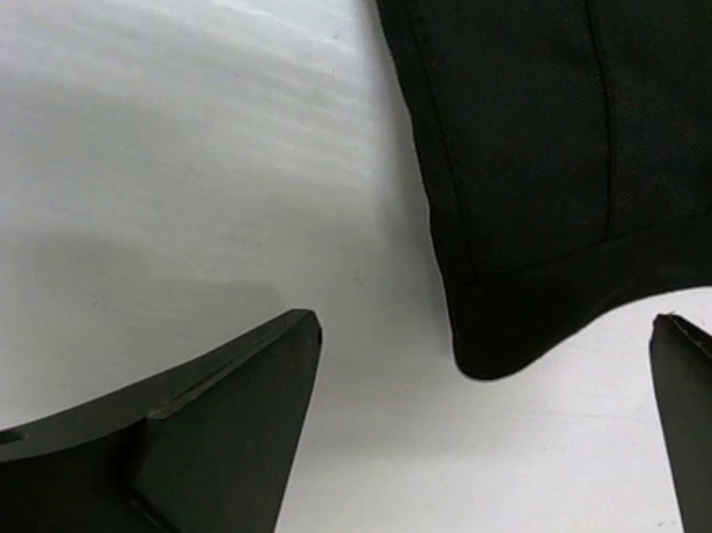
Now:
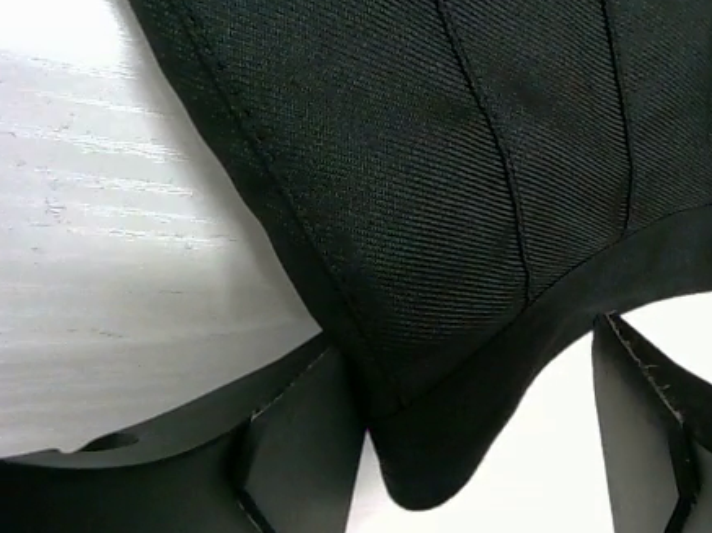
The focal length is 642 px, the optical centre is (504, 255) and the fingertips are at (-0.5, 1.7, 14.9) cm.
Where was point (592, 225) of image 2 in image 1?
[682, 189]
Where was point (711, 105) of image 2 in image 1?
out of view
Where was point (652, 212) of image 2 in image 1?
out of view
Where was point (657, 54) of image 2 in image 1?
out of view
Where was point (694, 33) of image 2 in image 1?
out of view
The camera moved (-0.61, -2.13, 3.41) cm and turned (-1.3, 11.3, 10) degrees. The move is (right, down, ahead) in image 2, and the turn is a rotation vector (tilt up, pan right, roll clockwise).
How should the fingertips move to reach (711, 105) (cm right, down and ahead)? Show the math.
In image 1: out of view, so can't triangulate
Depth ≈ 15.3 cm
Right of the camera = (x − centre x) × depth ÷ focal length = (711 − 504) × 15.3 ÷ 642 = 4.9 cm
Down from the camera = (y − centre y) × depth ÷ focal length = (105 − 255) × 15.3 ÷ 642 = -3.6 cm
Offset = (right, down, depth) − fingertips = (4.9, -3.6, 15.3) − (-0.5, 1.7, 14.9) = (5.4, -5.3, 0.4) cm
Between the fingers? no
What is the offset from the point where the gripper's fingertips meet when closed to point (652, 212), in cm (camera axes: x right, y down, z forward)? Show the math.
In image 1: out of view, so can't triangulate
Depth ≈ 15.6 cm
Right of the camera = (x − centre x) × depth ÷ focal length = (652 − 504) × 15.6 ÷ 642 = 3.6 cm
Down from the camera = (y − centre y) × depth ÷ focal length = (212 − 255) × 15.6 ÷ 642 = -1.0 cm
Offset = (right, down, depth) − fingertips = (3.6, -1.0, 15.6) − (-0.5, 1.7, 14.9) = (4.1, -2.7, 0.7) cm
Between the fingers? no
